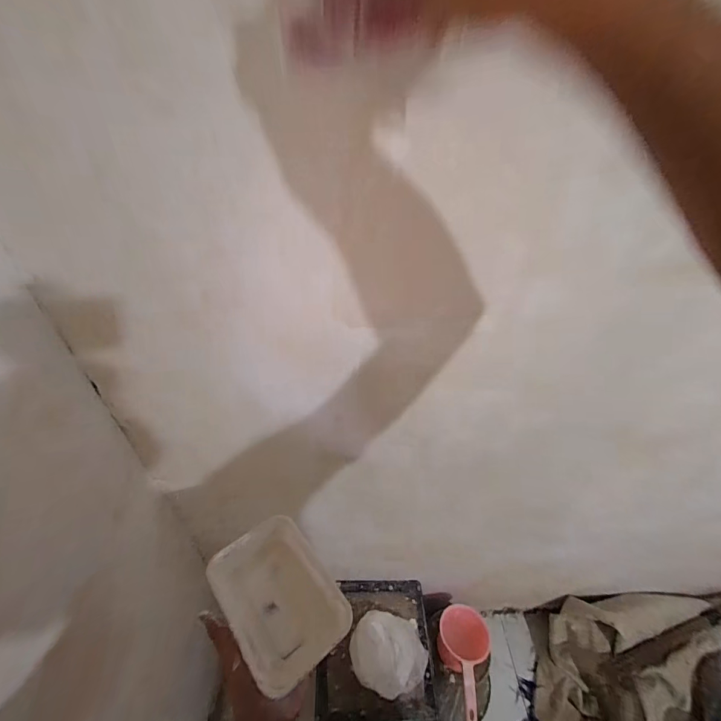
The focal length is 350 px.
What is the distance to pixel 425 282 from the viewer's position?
0.418m

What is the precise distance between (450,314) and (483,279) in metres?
0.058

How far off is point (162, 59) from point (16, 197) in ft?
0.646

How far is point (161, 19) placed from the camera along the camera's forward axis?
0.876ft

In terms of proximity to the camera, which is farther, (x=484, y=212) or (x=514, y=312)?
(x=514, y=312)

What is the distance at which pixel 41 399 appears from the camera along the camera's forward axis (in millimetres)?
436

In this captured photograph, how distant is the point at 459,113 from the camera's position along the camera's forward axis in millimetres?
309

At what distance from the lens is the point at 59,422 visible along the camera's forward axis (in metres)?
0.458

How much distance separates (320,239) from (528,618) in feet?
4.864

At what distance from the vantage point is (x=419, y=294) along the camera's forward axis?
1.401ft

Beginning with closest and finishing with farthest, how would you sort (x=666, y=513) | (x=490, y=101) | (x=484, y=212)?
(x=490, y=101) → (x=484, y=212) → (x=666, y=513)

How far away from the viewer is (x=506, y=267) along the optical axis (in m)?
0.402

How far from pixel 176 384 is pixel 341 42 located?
0.462 m

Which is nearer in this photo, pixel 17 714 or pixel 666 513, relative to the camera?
pixel 17 714

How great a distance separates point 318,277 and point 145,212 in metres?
0.186

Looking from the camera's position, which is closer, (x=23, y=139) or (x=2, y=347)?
(x=23, y=139)

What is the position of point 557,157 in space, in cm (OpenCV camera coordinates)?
(17.7, -18.3, 31.3)

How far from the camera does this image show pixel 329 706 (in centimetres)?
82.0

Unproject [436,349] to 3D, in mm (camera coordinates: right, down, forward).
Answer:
(105, -15, 482)

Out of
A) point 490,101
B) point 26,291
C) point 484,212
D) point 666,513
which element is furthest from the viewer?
point 666,513

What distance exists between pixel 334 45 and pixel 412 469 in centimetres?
61.9

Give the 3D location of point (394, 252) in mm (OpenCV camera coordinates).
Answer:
(39, -122, 394)

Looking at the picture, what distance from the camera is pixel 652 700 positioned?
923mm
